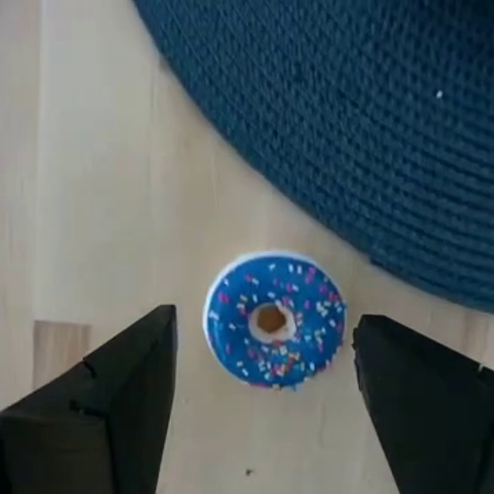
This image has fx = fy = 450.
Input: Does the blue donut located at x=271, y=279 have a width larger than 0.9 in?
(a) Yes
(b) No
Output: a
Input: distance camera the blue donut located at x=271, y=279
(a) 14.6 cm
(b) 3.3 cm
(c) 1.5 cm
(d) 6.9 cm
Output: a
